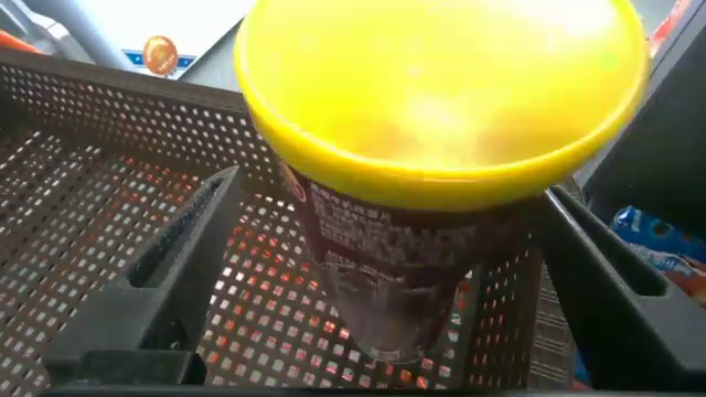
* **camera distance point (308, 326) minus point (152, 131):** -2 inches
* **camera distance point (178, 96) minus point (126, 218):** -2 inches
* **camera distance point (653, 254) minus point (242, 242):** 6 inches
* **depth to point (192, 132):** 11 inches
